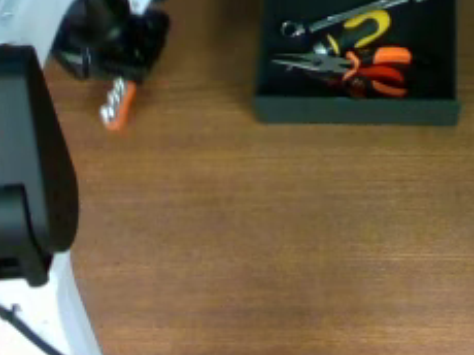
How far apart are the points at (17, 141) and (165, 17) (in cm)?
35.8
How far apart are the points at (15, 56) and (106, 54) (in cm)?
31.8
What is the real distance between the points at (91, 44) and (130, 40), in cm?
3.8
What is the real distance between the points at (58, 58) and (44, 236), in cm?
35.5
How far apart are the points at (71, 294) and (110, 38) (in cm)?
26.3
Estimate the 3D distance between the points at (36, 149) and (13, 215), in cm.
4.1
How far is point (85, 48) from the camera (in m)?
0.828
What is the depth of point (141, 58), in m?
0.845
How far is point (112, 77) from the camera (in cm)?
86.0
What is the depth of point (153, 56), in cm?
84.6
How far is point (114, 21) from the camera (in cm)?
80.5
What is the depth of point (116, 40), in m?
0.825
